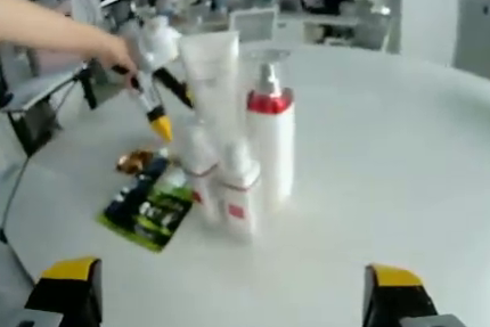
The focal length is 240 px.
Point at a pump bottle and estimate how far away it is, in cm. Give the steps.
Position in the image: (269, 145)
Endpoints: (248, 134), (294, 134)
Size in the image = 294 - 248 = 46 px
Real size ≈ 4.3 cm
Depth = focal length · real size / size in the image = 240 · 4.3 / 46 = 22.4 cm
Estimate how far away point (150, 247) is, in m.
0.238
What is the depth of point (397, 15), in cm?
181.3
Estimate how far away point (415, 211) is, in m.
0.214
